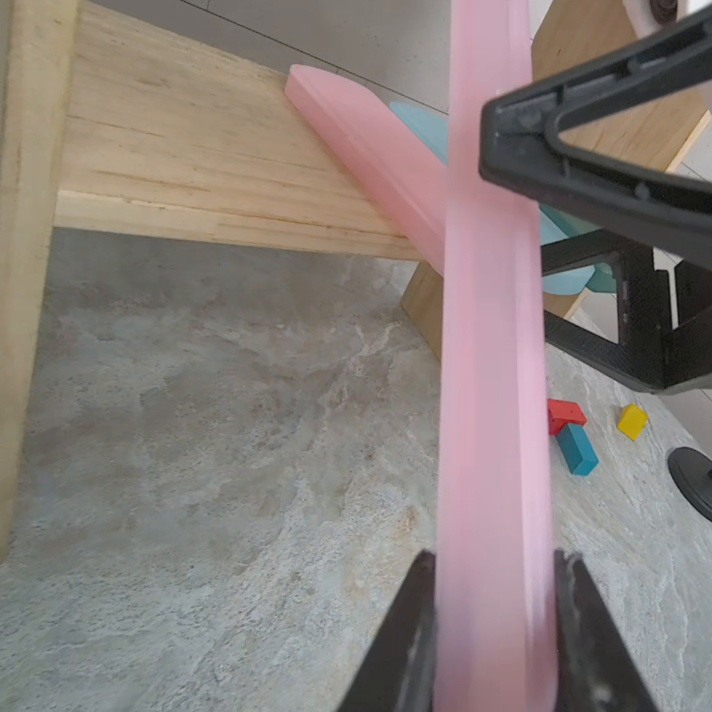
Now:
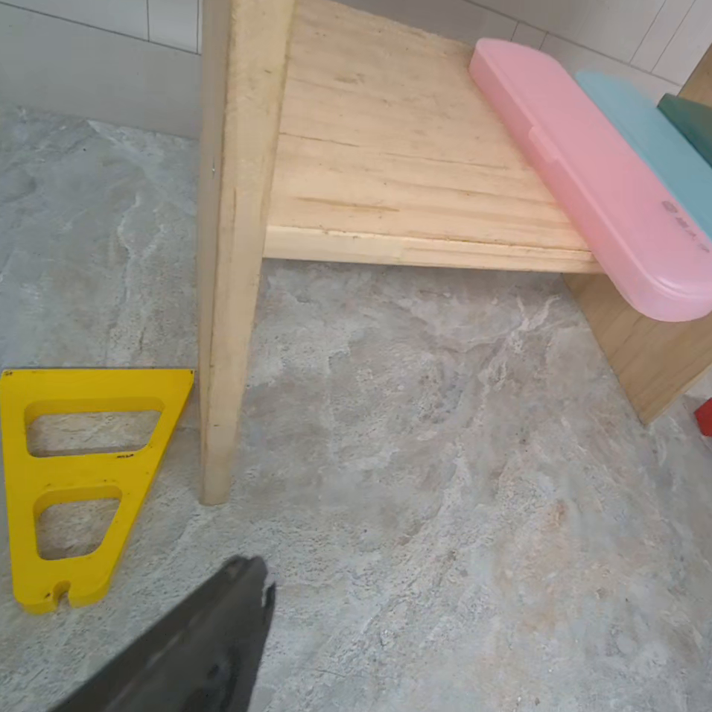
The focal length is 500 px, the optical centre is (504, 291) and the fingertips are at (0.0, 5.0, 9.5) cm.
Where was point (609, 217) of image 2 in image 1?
[414, 200]
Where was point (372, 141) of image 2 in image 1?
[180, 134]
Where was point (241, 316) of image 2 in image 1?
[27, 297]
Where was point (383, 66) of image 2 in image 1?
[191, 77]
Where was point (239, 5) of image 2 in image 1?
out of view
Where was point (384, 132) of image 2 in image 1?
[193, 129]
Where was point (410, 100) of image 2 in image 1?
[221, 107]
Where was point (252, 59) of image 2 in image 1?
[40, 8]
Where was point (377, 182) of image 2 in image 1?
[186, 166]
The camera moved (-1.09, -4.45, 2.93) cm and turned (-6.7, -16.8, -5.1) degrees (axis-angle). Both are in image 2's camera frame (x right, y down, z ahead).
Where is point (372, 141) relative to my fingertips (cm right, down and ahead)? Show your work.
In image 1: (180, 134)
Lens distortion: small
Without the rotation = (180, 134) rotated by (6.7, 16.8, 5.1) degrees = (366, 71)
Parallax in y = 71 − 141 = -70 px
Pixels from centre = 71 − 291 = -220 px
Depth = (focal length × move down − pixels from centre × move ahead) / parallax = (500 × (-4.45) − (-220) × 2.93) / (-70) = (-2225 − (-644.6)) / (-70) = -1580.4 / (-70) = 22.6 cm
Right of the camera ≈ -6.0 cm
Down from the camera ≈ -6.3 cm
Offset = (right, down, depth) − fingertips = (-6.0, -6.3, 22.6) − (0.0, 5.0, 9.5) = (-6.0, -11.3, 13.1) cm
Between the fingers? no
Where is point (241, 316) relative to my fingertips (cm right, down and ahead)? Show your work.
In image 1: (27, 297)
Lens distortion: small
Without the rotation = (27, 297) rotated by (6.7, 16.8, 5.1) degrees = (251, 213)
Parallax in y = 213 − 316 = -103 px
Pixels from centre = 213 − 291 = -78 px
Depth = (focal length × move down − pixels from centre × move ahead) / parallax = (500 × (-4.45) − (-78) × 2.93) / (-103) = (-2225 − (-228.54)) / (-103) = -1996.46 / (-103) = 19.4 cm
Right of the camera = (x − centre x) × depth / focal length = (241 − 504) × 19.4 / 500 = -10.2 cm
Down from the camera = (y − centre y) × depth / focal length = (316 − 291) × 19.4 / 500 = 1.0 cm
Offset = (right, down, depth) − fingertips = (-10.2, 1.0, 19.4) − (0.0, 5.0, 9.5) = (-10.2, -4.0, 9.9) cm
Between the fingers? no
